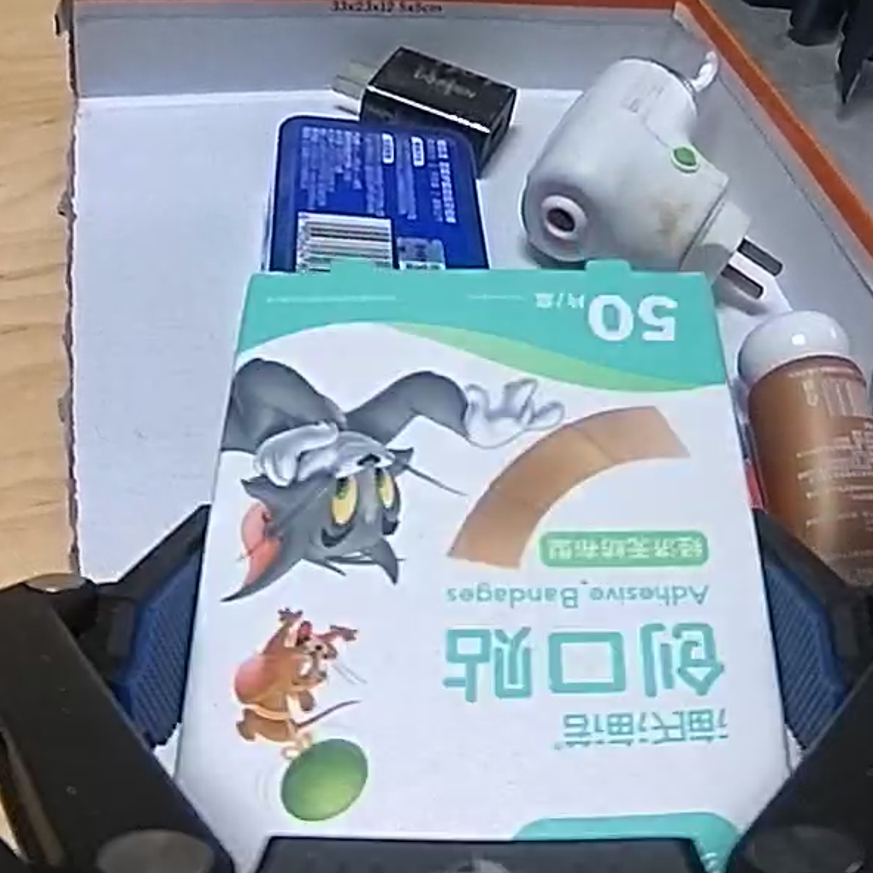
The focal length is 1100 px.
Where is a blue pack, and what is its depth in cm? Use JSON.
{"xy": [378, 193], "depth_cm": 30.3}
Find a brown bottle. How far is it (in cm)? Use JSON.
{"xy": [829, 453], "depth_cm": 27.8}
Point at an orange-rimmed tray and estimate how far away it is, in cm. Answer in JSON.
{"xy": [801, 145], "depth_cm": 35.3}
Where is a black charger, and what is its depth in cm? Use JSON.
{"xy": [437, 98], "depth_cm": 36.4}
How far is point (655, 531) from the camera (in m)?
0.13
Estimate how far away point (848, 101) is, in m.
1.21
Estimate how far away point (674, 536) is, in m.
0.13
